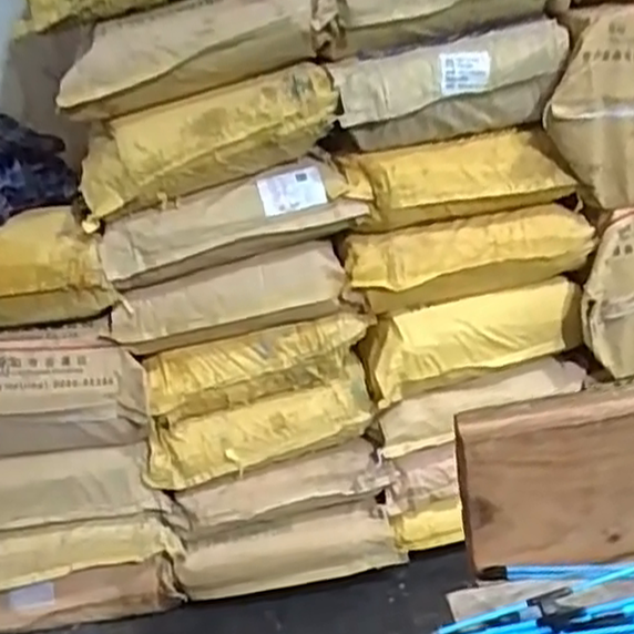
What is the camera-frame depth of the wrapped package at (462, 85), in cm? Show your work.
Edges: (341, 111), (564, 65)
Physical size across the line of sight ~ 36.3 cm
Size in pixels = sqrt((564 - 341)**2 + (111 - 65)**2) = 228 px
Focal length ~ 800 px
Distance = focal length * physical size / size in pixels = 800 * 36.3 / 228 = 127.4 cm
